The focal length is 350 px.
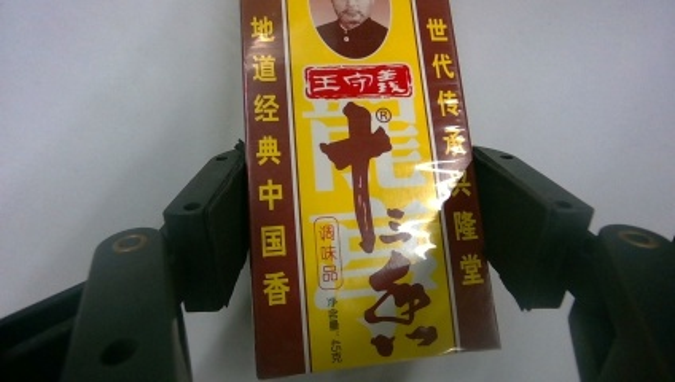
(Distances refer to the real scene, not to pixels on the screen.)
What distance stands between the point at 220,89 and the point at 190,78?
10 mm

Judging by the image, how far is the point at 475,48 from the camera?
0.12 meters

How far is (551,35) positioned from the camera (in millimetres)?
131

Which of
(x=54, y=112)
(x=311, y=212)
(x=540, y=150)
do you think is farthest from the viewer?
(x=540, y=150)

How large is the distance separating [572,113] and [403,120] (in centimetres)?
8.4

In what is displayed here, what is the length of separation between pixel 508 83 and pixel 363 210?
0.09 meters

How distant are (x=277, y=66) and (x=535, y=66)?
101mm

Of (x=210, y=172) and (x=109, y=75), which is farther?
(x=109, y=75)

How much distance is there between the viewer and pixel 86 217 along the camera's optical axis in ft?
0.32

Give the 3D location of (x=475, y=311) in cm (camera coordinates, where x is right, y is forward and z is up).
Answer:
(3.1, 7.5, -2.7)

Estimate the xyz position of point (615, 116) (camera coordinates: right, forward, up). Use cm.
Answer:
(10.5, 12.8, 2.8)

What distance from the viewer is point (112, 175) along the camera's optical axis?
0.327ft

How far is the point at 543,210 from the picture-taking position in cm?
6.1

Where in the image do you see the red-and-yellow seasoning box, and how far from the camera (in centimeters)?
(362, 187), 7.7 centimeters

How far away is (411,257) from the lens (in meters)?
0.08

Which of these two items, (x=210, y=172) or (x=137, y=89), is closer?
(x=210, y=172)

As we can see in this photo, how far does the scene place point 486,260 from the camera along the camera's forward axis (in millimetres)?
78

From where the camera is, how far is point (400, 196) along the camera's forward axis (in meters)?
0.08
